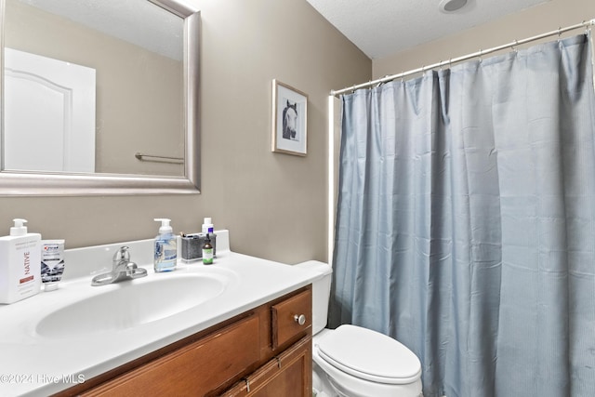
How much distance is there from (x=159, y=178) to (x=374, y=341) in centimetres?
120

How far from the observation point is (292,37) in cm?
160

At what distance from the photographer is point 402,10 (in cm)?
175

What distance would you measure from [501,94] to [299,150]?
1.02m

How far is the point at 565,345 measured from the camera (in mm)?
1173

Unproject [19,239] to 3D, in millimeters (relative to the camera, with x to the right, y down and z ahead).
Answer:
(-662, 97, 668)

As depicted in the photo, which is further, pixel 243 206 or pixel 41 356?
pixel 243 206

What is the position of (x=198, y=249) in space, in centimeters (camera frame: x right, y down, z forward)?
(-37, 19, 104)

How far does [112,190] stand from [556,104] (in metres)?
1.75

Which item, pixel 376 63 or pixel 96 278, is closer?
pixel 96 278

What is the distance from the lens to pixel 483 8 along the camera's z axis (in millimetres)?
1723

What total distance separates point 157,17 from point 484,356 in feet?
6.69

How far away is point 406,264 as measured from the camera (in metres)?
1.62

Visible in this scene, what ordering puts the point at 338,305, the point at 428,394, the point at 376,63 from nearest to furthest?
the point at 428,394, the point at 338,305, the point at 376,63

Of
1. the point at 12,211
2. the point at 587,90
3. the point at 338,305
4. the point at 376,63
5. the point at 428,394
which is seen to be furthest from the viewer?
the point at 376,63

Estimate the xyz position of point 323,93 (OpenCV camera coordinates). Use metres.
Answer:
(0.17, -0.69, 1.85)

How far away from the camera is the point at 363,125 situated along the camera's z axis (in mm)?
1785

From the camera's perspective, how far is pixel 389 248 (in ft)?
5.34

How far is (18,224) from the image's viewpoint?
697 millimetres

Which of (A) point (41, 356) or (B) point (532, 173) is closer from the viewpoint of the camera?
(A) point (41, 356)

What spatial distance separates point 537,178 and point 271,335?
50.9 inches

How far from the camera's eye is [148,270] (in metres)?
0.93

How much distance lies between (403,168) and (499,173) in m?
0.46
